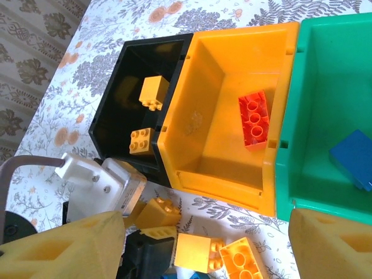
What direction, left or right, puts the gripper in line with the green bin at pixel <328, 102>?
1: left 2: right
2

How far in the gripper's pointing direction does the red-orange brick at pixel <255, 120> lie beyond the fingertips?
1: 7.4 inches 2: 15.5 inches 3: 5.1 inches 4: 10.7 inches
1

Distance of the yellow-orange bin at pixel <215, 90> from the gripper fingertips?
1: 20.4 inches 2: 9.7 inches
2

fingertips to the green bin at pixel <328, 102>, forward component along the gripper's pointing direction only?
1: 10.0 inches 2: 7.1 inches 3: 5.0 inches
2

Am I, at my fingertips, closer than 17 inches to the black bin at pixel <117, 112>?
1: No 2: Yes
2

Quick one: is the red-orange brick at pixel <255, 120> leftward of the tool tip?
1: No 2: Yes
1

